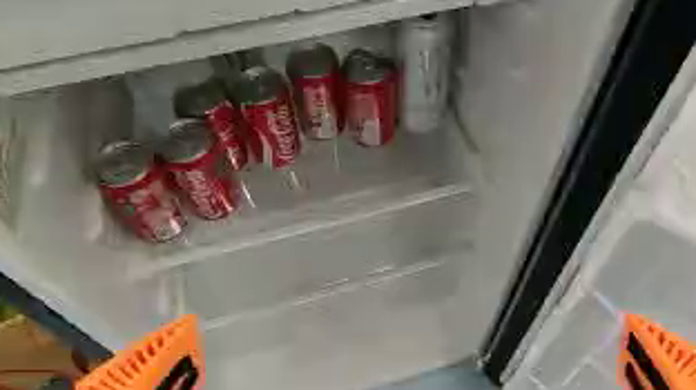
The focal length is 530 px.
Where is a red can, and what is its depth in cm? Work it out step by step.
Location: (128, 172)
Edge pixels: (113, 143), (162, 241)
Apparent size = √((162 - 113)² + (241 - 143)²) = 110 px
Physical size ≈ 10.4 cm
Depth = focal length × physical size / apparent size = 530 × 10.4 / 110 = 50.1 cm
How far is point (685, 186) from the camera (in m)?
0.303
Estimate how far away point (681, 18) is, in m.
0.299
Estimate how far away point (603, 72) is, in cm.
36.7
